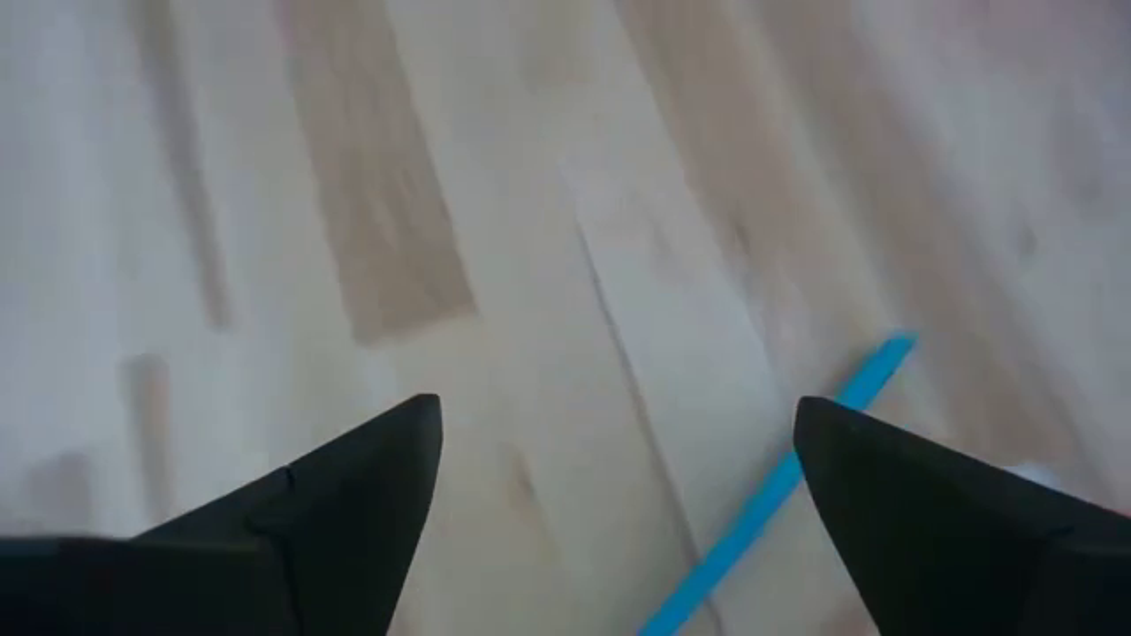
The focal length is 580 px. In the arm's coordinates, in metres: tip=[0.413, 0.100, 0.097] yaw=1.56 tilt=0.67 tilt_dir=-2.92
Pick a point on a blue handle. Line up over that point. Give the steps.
Blue handle: pixel (776, 486)
Where the gripper would land: (643, 450)
Error right in the picture ≈ 0.043 m
Error up in the picture ≈ -0.013 m
Picture right, in the arm's axes = (cos(yaw), sin(yaw)) = (cos(1.56), sin(1.56)) = (0.011, 1.000)
Picture up, in the arm's axes = (-sin(yaw), cos(yaw)) = (-1.000, 0.011)
Move = error right × picture right + error up × picture up = 0.043 × (0.011, 1.000) + (-0.013) × (-1.000, 0.011) = (0.013, 0.043) m
Target = tip + move = (0.413, 0.100) + (0.013, 0.043) = (0.426, 0.143) m
Distance to move = √(0.013² + 0.043²) = 0.045 m
Lined up before moving (within 0.02 m)? 0.045 ≥ 0.02, so no
